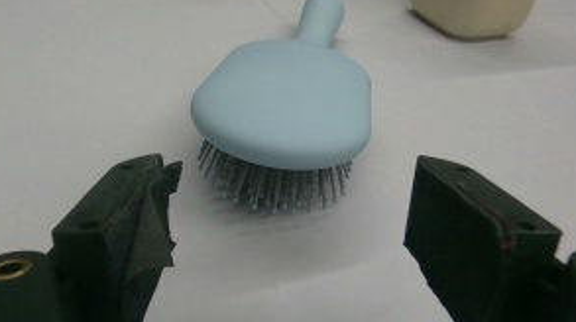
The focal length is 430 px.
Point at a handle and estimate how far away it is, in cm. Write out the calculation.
Pixel: (321, 20)
Endpoints: (302, 11), (338, 23)
Span in the image = sqrt((338 - 302)^2 + (23 - 11)^2) = 38 px
Real span: about 2.4 cm
Distance = focal length * real span / span in the image = 430 * 2.4 / 38 = 27.2 cm
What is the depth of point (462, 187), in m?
0.092
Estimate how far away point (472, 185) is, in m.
0.093
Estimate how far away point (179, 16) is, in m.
0.315
